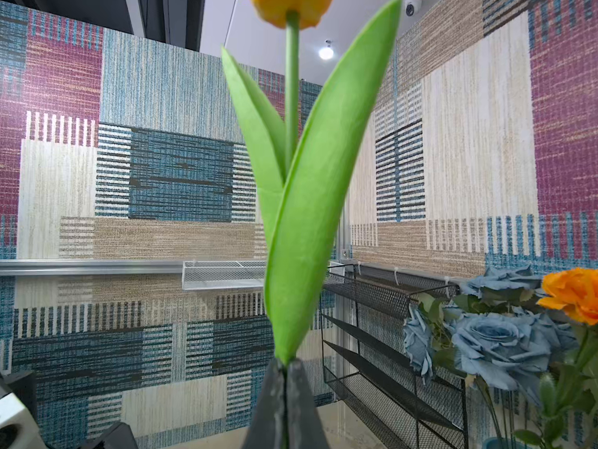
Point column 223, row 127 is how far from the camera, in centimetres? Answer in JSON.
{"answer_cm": 73.9}
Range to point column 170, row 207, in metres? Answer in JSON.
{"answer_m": 0.677}
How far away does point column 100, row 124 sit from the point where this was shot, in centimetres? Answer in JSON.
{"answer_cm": 61.2}
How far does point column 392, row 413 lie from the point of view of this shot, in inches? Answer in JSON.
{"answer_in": 25.9}
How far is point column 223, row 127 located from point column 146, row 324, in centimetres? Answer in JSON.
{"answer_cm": 53.0}
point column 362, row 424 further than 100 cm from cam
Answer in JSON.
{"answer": false}
